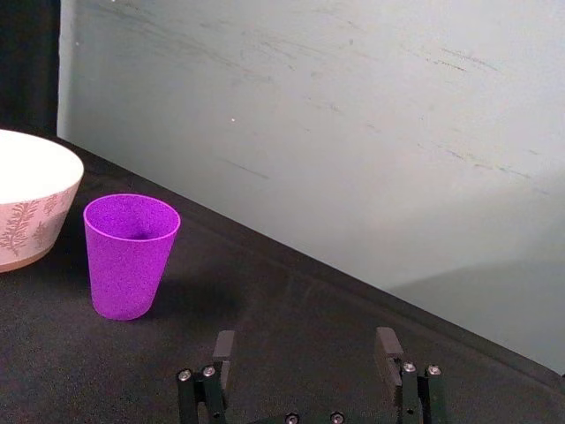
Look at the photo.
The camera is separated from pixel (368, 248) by 762 millimeters.
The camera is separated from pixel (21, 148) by 320 millimeters.
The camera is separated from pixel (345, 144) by 690 millimeters.
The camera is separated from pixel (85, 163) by 462 millimeters.
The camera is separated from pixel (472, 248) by 693 millimeters.
